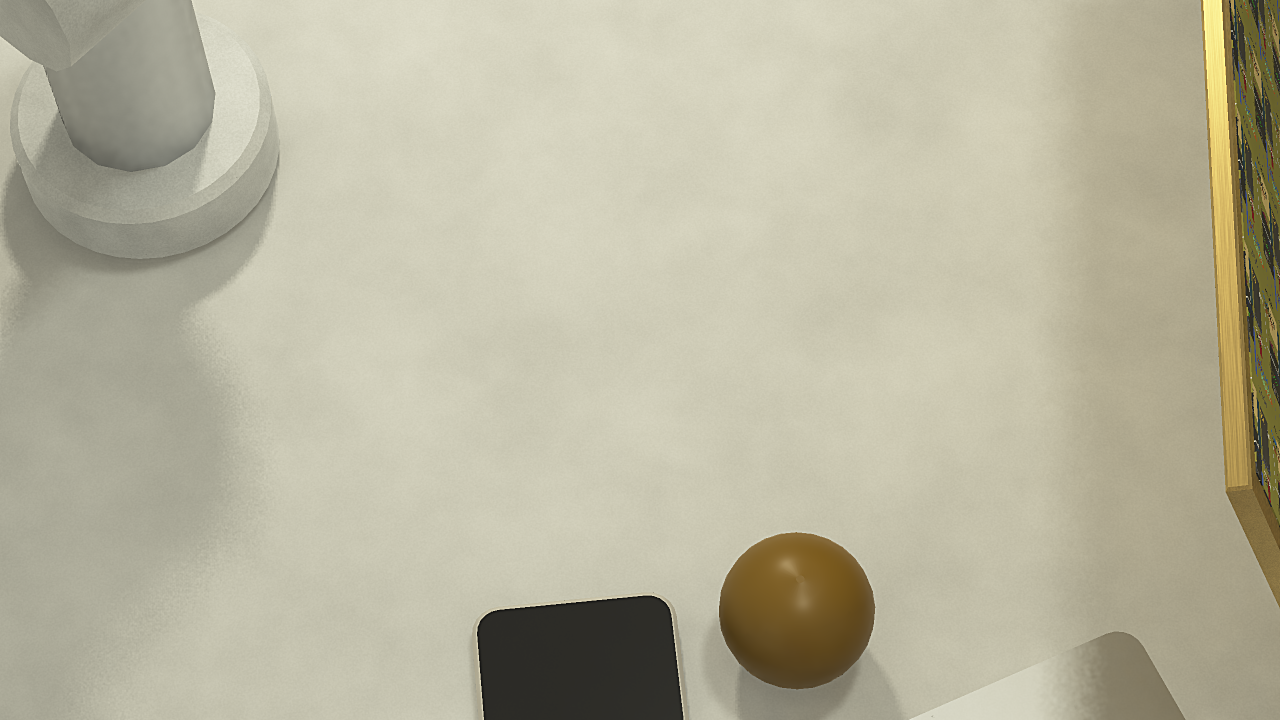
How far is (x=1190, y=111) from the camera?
1.13 m

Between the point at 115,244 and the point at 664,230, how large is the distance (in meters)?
0.22

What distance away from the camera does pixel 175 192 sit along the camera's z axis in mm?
1077

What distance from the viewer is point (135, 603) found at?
103.3cm

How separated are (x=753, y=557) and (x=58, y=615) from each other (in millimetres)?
264

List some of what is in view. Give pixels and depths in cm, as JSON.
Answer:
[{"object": "ball", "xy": [796, 610], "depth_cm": 97.1}]

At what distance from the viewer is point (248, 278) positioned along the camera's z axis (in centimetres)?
109.9

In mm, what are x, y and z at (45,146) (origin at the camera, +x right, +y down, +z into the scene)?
(-235, -85, 1088)

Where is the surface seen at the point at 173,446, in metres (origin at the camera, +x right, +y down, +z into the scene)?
(-0.181, 0.034, 1.064)

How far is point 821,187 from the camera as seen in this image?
3.665 feet

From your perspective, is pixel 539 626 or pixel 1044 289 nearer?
pixel 539 626

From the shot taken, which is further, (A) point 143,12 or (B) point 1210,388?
(B) point 1210,388

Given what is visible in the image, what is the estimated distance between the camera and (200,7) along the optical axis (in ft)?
3.81

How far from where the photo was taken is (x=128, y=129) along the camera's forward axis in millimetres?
1056

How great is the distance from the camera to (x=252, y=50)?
1.11m

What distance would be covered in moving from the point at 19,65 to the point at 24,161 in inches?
3.06

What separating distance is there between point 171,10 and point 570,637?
275mm
